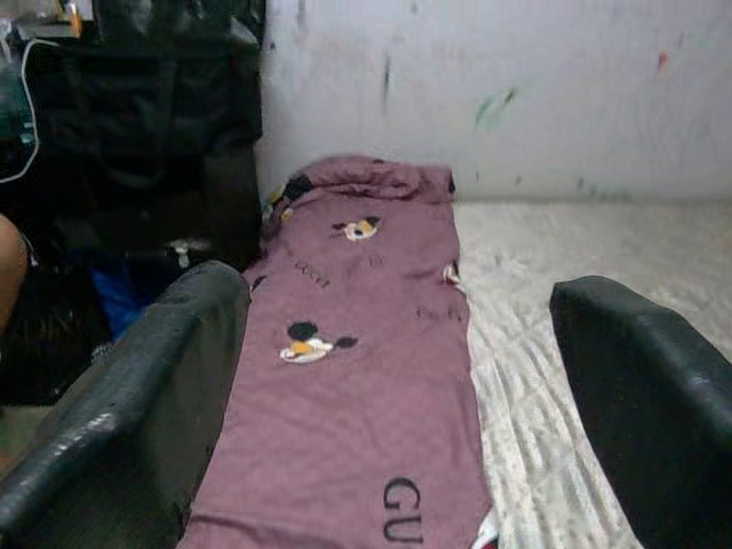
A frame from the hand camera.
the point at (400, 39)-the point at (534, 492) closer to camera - the point at (534, 492)
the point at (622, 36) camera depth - 125 cm
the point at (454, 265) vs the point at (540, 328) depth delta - 18 cm
